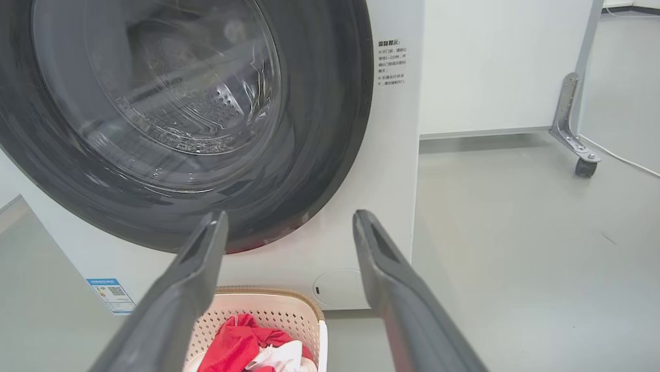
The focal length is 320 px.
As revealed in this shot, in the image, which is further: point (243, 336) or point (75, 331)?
point (75, 331)

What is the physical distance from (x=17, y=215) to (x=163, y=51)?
3.784ft

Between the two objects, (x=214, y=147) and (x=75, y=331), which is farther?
(x=75, y=331)

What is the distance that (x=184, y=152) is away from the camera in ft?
1.475

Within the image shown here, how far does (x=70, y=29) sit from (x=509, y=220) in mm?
907

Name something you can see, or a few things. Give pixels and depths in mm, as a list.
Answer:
- basket (295, 311): 477 mm

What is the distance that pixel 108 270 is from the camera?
0.525 m

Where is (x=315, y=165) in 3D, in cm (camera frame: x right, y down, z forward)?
(-1.8, -2.5, 39.7)

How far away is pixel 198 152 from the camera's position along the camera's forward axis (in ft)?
1.465

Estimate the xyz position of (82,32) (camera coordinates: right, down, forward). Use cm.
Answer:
(-29.4, -18.4, 36.2)

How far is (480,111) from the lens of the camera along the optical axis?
39.86 inches

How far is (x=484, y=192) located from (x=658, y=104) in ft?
3.114

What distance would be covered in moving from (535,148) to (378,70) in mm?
982

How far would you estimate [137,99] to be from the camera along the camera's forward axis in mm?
422

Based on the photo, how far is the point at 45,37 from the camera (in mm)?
347

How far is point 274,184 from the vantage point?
414 mm

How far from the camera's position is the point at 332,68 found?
0.345 metres

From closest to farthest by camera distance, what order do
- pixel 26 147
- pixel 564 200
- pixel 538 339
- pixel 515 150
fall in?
pixel 26 147 < pixel 538 339 < pixel 564 200 < pixel 515 150
